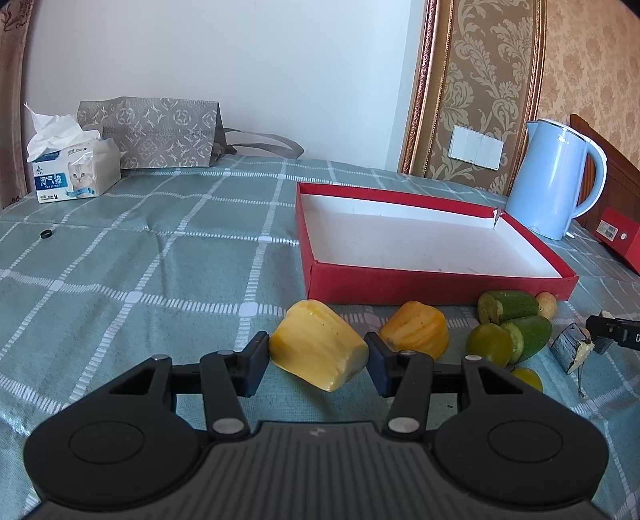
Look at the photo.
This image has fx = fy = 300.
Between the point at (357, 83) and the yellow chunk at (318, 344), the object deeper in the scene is the point at (357, 83).
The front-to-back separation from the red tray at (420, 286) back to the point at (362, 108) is 19.5 in.
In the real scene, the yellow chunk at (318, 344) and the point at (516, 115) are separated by 35.2 in, point to point.
